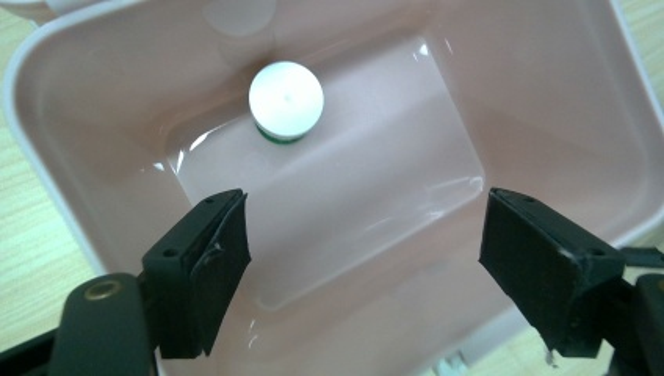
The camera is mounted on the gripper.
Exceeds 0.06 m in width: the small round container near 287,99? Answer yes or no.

no

